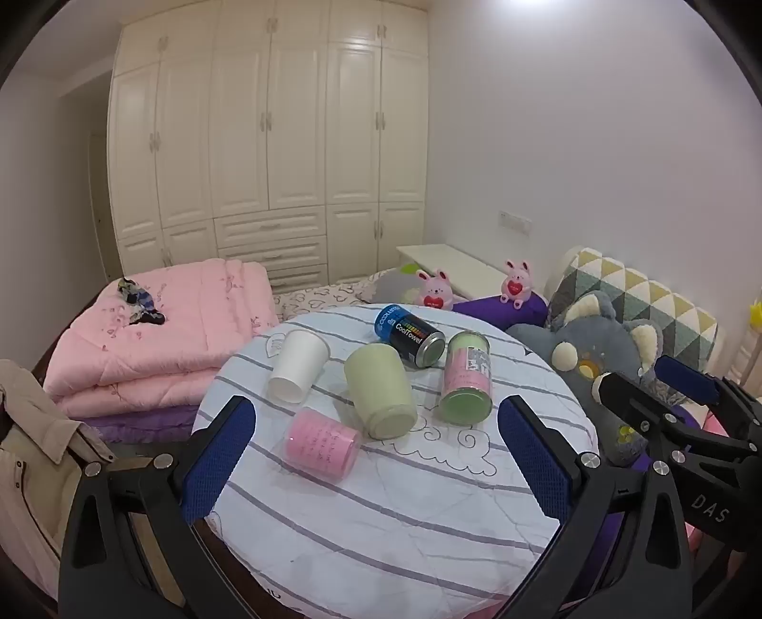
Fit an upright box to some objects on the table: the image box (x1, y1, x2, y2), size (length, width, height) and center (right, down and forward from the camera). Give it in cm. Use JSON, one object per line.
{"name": "pink plastic cup", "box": [284, 408, 361, 480], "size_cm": [6.8, 4.8, 5.6], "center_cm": [-5.7, 14.6, 27.2]}
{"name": "light green cup", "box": [344, 343, 417, 439], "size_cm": [9.5, 6.6, 6.9], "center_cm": [-0.3, 10.4, 34.3]}

